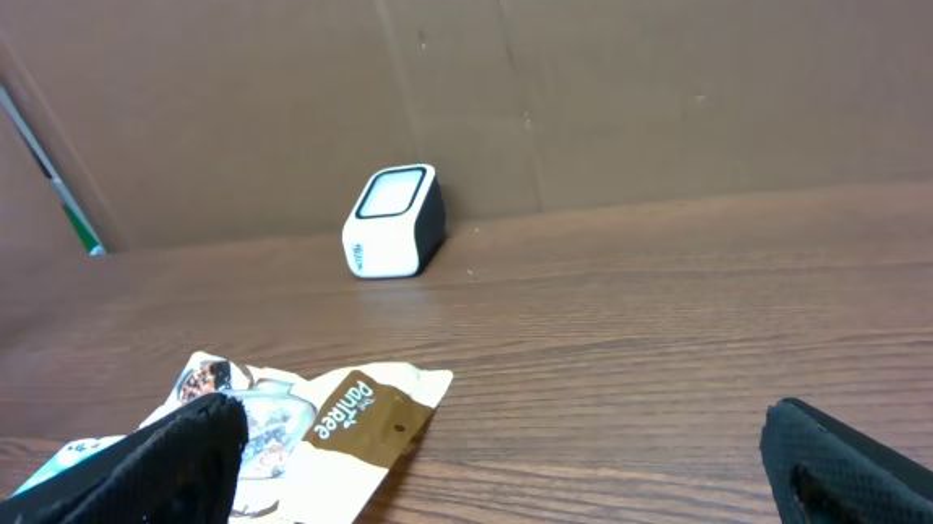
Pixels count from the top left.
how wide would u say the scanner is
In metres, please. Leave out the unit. 0.111
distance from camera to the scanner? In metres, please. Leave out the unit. 0.564
